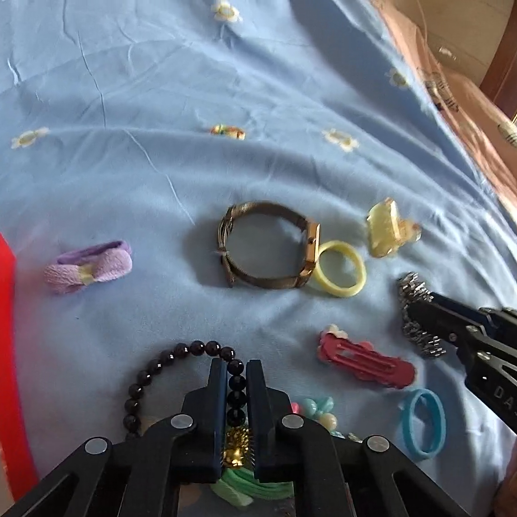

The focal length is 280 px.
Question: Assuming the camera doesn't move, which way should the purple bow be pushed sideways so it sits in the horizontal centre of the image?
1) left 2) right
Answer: 2) right

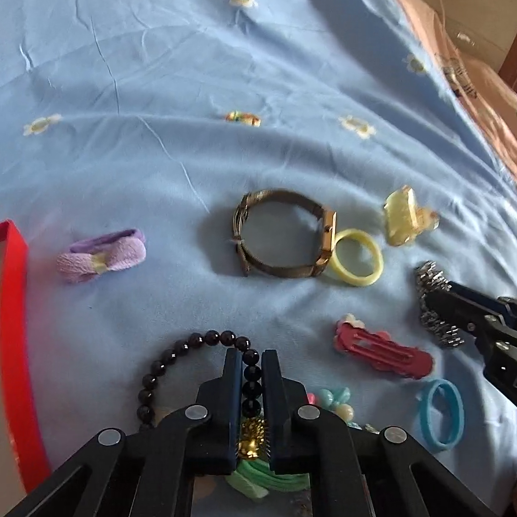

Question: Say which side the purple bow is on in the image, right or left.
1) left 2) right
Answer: 1) left

